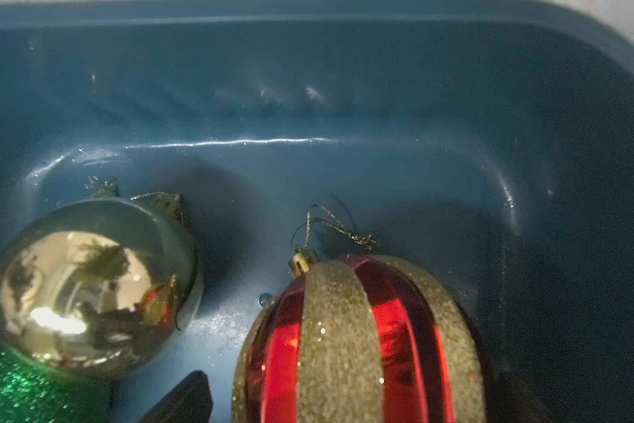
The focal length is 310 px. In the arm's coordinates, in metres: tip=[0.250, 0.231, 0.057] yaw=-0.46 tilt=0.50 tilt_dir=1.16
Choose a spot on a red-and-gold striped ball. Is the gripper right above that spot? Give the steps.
Red-and-gold striped ball: pixel (360, 376)
Spot straight below the gripper: (352, 384)
Offset right in the picture ≈ 0.003 m
Offset up in the picture ≈ 0.013 m
Picture right, in the arm's axes = (cos(yaw), sin(yaw)) = (cos(-0.46), sin(-0.46)) = (0.896, -0.444)
Picture up, in the arm's axes = (-sin(yaw), cos(yaw)) = (0.444, 0.896)
Move = offset right × picture right + offset up × picture up = 0.003 × (0.896, -0.444) + 0.013 × (0.444, 0.896) = (0.008, 0.010) m
Target = tip + move = (0.250, 0.231) + (0.008, 0.010) = (0.258, 0.241) m
Length of the move = √(0.008² + 0.010²) = 0.013 m
Lined up (within 0.02 m)? 0.013 < 0.02, so yes
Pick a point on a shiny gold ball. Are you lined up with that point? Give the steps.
Shiny gold ball: pixel (95, 292)
Spot straight below the gripper: (352, 384)
Offset right in the picture ≈ -0.080 m
Offset up in the picture ≈ 0.025 m
Picture right, in the arm's axes = (cos(yaw), sin(yaw)) = (cos(-0.46), sin(-0.46)) = (0.896, -0.444)
Picture up, in the arm's axes = (-sin(yaw), cos(yaw)) = (0.444, 0.896)
Move = offset right × picture right + offset up × picture up = -0.080 × (0.896, -0.444) + 0.025 × (0.444, 0.896) = (-0.061, 0.058) m
Target = tip + move = (0.250, 0.231) + (-0.061, 0.058) = (0.189, 0.289) m
Length of the move = √((-0.061)² + 0.058²) = 0.084 m
Lined up (within 0.02 m)? 0.084 ≥ 0.02, so no
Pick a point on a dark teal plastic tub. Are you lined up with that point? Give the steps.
Dark teal plastic tub: pixel (500, 138)
Spot straight below the gripper: (352, 384)
Offset right in the picture ≈ 0.056 m
Offset up in the picture ≈ 0.076 m
Picture right, in the arm's axes = (cos(yaw), sin(yaw)) = (cos(-0.46), sin(-0.46)) = (0.896, -0.444)
Picture up, in the arm's axes = (-sin(yaw), cos(yaw)) = (0.444, 0.896)
Move = offset right × picture right + offset up × picture up = 0.056 × (0.896, -0.444) + 0.076 × (0.444, 0.896) = (0.084, 0.043) m
Target = tip + move = (0.250, 0.231) + (0.084, 0.043) = (0.334, 0.274) m
Length of the move = √(0.084² + 0.043²) = 0.094 m
Lined up (within 0.02 m)? 0.094 ≥ 0.02, so no
